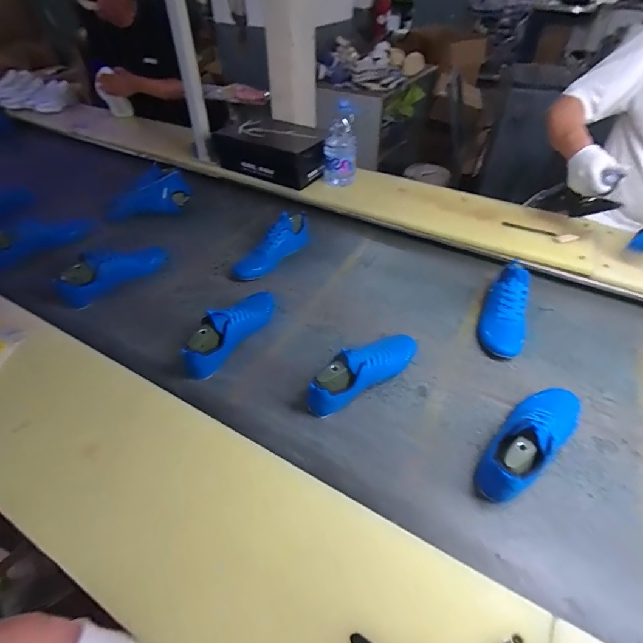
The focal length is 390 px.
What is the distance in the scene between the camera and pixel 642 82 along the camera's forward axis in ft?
3.415

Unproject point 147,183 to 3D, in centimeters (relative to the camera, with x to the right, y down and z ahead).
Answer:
(-52.2, -41.4, 117.4)

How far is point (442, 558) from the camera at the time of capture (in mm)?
499

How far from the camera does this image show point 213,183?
133.5cm

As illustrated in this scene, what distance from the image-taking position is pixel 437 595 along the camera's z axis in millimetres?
473

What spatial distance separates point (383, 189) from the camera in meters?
1.316

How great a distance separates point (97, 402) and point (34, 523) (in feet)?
0.643

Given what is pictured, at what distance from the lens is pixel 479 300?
37.92 inches

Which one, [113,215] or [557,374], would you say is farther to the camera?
[113,215]

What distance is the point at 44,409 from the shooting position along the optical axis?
26.15 inches

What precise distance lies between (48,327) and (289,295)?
50.9 centimetres

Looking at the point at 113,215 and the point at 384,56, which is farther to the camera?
the point at 384,56

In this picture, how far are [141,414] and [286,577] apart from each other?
14.02 inches

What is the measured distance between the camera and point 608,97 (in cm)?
109.1

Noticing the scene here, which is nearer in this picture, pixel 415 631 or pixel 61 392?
pixel 415 631

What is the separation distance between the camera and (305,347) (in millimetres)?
840

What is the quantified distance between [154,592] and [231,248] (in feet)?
2.750

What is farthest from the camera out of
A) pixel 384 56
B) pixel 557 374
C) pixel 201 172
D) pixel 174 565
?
pixel 384 56

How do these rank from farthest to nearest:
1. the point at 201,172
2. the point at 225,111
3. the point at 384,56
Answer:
1. the point at 384,56
2. the point at 225,111
3. the point at 201,172

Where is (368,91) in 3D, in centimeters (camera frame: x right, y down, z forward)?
(26.3, -128.5, 218.0)

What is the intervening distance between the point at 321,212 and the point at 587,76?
837mm

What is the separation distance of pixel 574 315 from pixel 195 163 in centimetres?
128.2

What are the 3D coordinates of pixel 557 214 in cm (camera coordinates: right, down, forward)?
(69.4, -31.6, 115.1)
